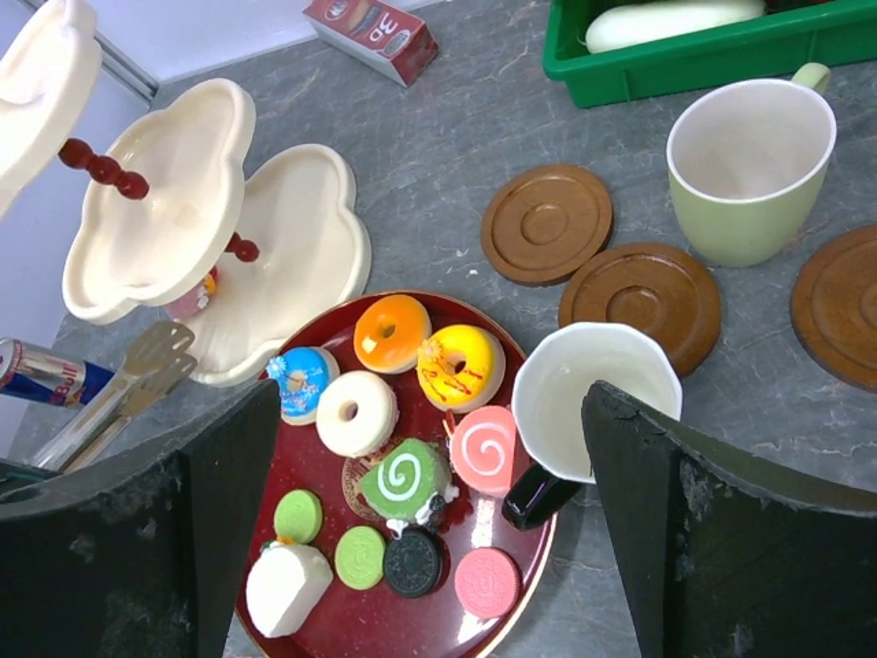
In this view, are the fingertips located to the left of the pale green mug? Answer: yes
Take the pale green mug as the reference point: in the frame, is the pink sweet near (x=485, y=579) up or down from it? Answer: down
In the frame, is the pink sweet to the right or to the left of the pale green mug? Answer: left
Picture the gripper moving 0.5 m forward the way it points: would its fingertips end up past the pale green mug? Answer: yes
